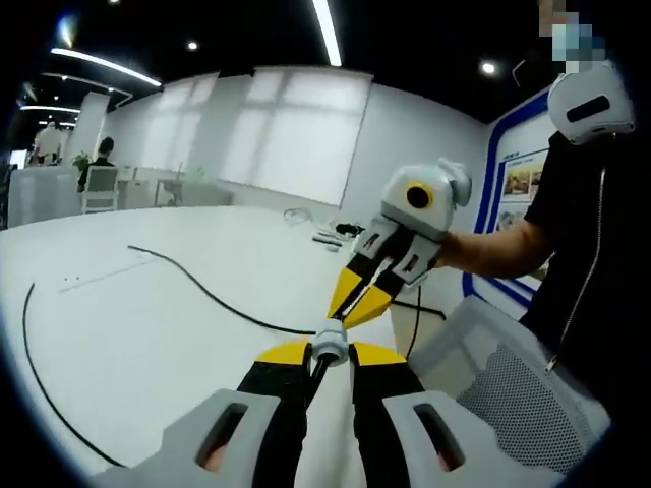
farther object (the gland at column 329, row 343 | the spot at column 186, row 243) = spot at column 186, row 243
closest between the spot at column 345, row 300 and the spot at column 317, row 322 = spot at column 345, row 300
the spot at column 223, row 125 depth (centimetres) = 257.7
